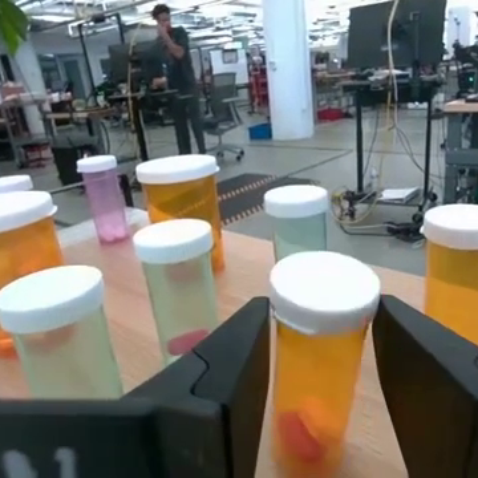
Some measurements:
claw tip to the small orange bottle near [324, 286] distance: 0.015m
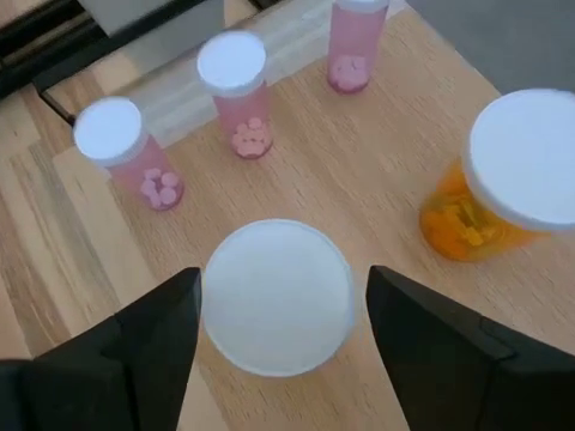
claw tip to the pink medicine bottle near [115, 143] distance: 0.077m
